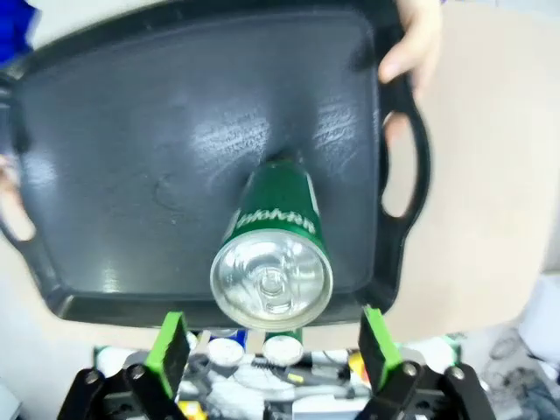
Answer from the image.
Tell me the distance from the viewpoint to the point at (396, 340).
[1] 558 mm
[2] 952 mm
1
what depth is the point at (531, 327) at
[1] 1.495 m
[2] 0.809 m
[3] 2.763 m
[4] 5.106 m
1
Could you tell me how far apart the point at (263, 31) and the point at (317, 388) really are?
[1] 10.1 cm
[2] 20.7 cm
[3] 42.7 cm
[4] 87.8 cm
4
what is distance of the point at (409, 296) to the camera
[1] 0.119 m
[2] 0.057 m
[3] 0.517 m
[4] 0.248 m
3
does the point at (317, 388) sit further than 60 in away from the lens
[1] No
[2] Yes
1
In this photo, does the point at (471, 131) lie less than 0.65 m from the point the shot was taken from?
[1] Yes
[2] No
1
